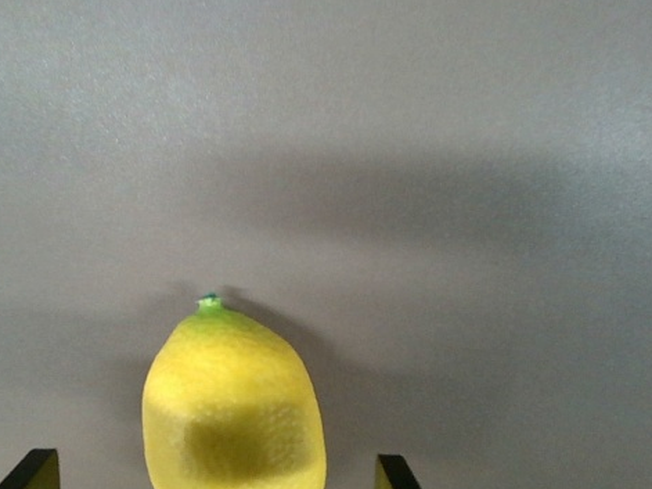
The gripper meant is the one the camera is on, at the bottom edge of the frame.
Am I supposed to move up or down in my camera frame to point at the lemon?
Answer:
Up
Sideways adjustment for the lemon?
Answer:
0.5 centimeters to the right
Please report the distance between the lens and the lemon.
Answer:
16.2 centimeters
